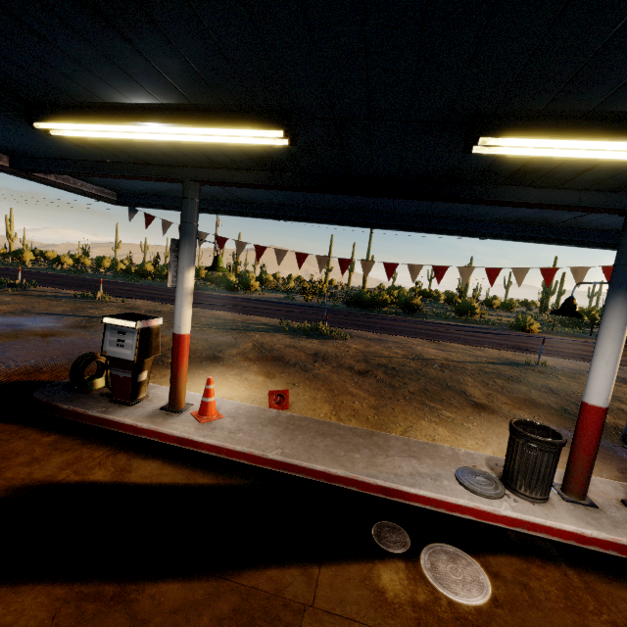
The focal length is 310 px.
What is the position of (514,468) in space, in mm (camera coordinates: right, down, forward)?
(2754, 2124, 4289)

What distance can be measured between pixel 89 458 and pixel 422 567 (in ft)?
14.3

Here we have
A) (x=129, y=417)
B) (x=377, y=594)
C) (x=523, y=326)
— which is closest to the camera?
(x=377, y=594)

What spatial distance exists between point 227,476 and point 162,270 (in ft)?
110

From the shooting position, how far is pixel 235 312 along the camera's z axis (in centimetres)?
1697

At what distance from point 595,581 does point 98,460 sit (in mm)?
6045

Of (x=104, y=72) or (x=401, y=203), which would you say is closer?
(x=104, y=72)

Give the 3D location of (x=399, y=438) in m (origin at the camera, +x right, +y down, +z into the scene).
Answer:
(1.50, 2.19, 5.49)

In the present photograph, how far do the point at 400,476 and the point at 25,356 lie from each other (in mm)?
9049

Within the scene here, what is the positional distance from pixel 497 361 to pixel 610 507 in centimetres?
852

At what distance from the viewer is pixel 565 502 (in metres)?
4.28

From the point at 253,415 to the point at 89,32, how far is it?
17.0 ft

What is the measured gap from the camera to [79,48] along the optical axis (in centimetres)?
234

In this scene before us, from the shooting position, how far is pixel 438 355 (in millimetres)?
12070

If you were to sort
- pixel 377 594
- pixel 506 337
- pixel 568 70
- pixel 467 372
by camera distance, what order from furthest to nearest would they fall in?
pixel 506 337
pixel 467 372
pixel 377 594
pixel 568 70

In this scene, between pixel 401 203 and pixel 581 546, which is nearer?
pixel 581 546

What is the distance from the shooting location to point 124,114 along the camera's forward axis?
10.5 ft

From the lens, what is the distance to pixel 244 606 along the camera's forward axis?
2.66m

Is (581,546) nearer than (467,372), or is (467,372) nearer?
(581,546)

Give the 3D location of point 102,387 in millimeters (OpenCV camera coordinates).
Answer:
(-4093, 1434, 6078)

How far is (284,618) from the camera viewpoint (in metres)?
2.61

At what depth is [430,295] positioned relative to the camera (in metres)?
51.1

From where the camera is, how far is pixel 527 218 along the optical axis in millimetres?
5695
